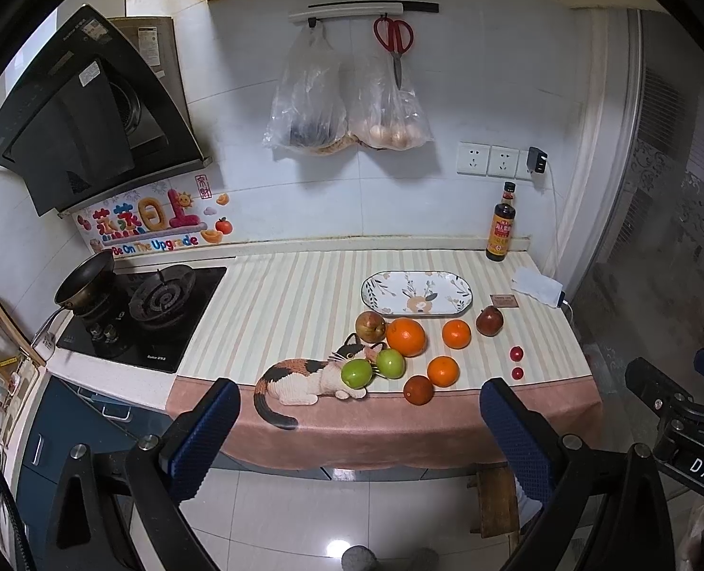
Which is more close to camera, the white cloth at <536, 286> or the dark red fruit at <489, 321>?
That would be the dark red fruit.
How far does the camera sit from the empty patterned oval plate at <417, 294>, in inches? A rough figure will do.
About 29 in.
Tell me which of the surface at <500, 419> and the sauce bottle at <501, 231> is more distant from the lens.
The sauce bottle at <501, 231> is deeper.
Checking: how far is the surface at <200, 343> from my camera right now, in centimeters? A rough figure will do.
66 cm.
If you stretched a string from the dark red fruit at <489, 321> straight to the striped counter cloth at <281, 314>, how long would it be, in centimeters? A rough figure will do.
About 50 cm.
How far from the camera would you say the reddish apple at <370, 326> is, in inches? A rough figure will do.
It's roughly 24 in from the lens.
